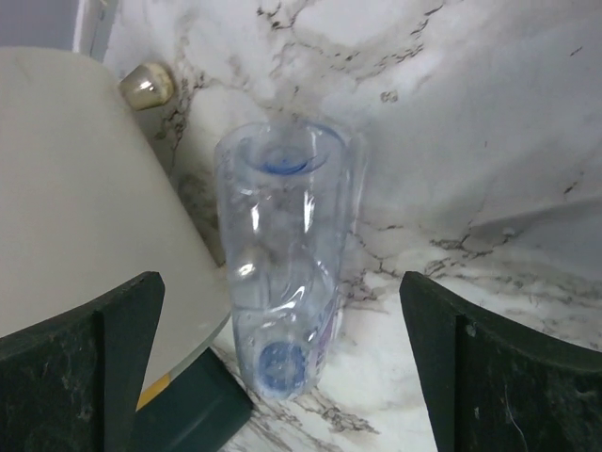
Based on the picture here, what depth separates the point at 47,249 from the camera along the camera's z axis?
17.2cm

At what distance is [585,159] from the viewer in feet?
0.368

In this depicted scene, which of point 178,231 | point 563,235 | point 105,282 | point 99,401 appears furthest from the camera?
point 178,231

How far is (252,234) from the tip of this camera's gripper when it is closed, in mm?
30

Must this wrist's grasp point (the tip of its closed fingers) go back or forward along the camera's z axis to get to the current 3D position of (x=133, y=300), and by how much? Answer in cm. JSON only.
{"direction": "back", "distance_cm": 2.8}

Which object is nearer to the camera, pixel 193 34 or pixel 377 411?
pixel 193 34

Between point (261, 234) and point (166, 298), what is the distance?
0.070 m

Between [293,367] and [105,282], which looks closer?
[105,282]

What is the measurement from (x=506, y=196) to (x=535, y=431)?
84 mm

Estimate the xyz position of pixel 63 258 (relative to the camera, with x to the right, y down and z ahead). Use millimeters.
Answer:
(-103, 14, 175)

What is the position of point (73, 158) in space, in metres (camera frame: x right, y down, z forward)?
(-0.109, -0.032, 0.194)

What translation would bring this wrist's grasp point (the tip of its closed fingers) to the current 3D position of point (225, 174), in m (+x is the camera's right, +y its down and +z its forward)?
(-0.021, -0.039, 0.007)

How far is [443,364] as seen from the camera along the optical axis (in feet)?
0.357

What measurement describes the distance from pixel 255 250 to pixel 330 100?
0.071m

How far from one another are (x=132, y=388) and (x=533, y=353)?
10.6 centimetres

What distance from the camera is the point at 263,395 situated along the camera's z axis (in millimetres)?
261

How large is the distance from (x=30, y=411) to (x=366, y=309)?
16.9 cm

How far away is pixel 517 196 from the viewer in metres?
0.131

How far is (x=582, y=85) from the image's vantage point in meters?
0.105

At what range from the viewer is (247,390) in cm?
45.3

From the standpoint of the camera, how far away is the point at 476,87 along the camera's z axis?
0.407ft

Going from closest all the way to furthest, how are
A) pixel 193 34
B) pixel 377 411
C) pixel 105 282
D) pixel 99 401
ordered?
pixel 99 401 → pixel 105 282 → pixel 193 34 → pixel 377 411

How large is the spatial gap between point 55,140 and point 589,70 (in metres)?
0.207

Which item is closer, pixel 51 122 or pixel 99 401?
pixel 99 401

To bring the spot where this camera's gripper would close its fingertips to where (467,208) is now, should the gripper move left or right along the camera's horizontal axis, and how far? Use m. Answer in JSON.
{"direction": "right", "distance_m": 0.067}

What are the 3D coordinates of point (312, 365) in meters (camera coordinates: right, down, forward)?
(0.007, 0.083, 0.243)

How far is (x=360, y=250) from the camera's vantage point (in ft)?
0.655
